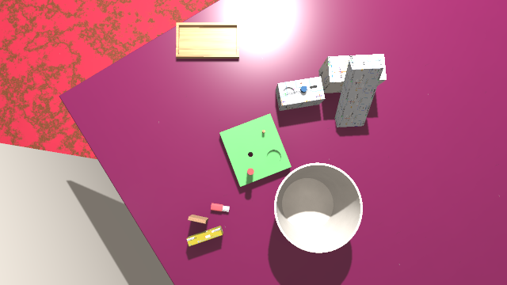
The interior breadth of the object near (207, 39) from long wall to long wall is 7.0 cm.
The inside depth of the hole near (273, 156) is 0.6 cm.
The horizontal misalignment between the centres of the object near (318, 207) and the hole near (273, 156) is 12.9 cm.
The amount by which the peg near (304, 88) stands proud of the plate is 1.0 cm.
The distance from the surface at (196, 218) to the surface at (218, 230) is 5.3 cm.
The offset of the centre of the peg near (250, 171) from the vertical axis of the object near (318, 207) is 14.7 cm.
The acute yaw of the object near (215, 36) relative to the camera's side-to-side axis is 0 degrees.
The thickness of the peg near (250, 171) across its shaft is 1.4 cm.
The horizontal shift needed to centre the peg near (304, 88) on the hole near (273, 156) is 15.6 cm.
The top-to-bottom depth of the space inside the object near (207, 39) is 0.8 cm.
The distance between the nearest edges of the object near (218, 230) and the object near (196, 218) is 1.8 cm.
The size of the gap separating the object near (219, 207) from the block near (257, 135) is 4.9 cm.
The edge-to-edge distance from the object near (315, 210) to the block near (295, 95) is 14.3 cm.
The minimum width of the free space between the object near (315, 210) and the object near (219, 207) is 10.9 cm.
